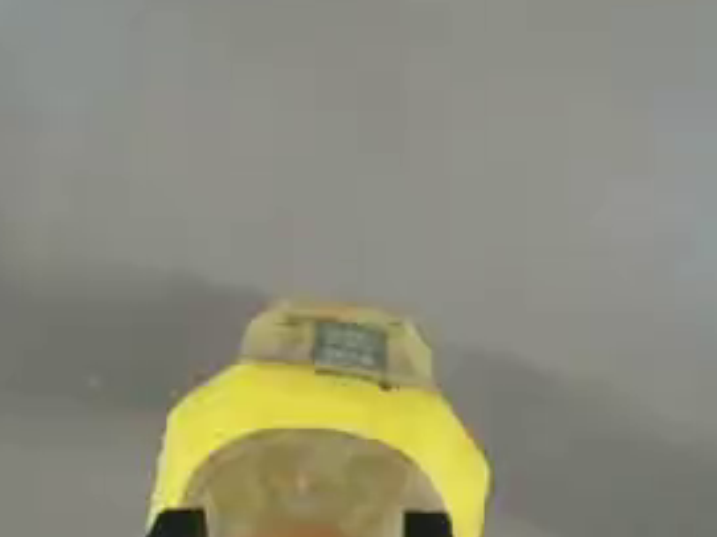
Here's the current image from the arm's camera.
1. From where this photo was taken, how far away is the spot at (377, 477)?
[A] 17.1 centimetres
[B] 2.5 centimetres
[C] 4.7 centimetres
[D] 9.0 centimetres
[A] 17.1 centimetres
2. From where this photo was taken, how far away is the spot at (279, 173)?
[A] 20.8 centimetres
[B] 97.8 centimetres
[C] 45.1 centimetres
[C] 45.1 centimetres
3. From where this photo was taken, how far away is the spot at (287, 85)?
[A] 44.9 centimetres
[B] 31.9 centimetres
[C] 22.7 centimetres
[A] 44.9 centimetres
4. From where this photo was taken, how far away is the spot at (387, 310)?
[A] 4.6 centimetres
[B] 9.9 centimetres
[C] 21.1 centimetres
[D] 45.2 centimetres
[D] 45.2 centimetres
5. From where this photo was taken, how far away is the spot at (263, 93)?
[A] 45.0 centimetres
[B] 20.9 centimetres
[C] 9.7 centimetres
[A] 45.0 centimetres
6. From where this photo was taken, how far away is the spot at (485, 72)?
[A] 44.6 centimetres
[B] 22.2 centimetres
[A] 44.6 centimetres
